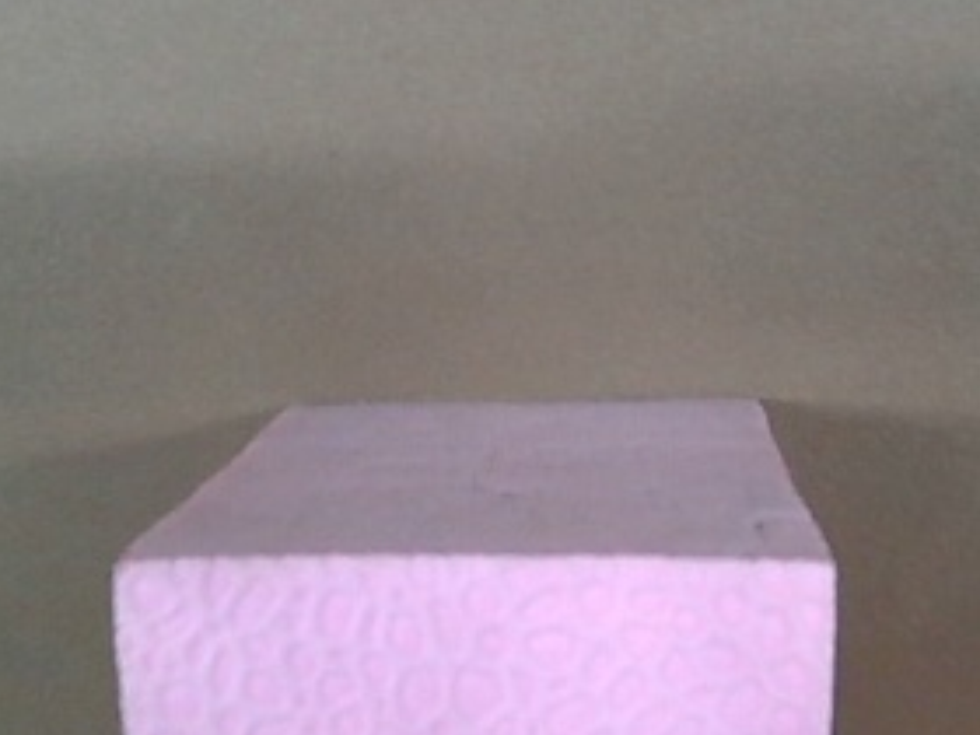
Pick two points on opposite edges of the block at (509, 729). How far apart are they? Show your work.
Real size ≈ 5.8 cm
Edge pixels: (124, 729), (831, 729)
Size in pixels = 831 - 124 = 707 px
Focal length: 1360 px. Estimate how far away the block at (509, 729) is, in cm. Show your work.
Distance from the camera = focal length × real size / size in pixels = 1360 × 5.8 / 707 = 11.2 cm
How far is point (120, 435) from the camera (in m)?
0.173
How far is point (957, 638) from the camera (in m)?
0.180
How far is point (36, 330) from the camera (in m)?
0.170
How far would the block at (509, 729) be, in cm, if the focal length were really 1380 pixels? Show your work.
Distance from the camera = focal length × real size / size in pixels = 1380 × 5.8 / 707 = 11.3 cm
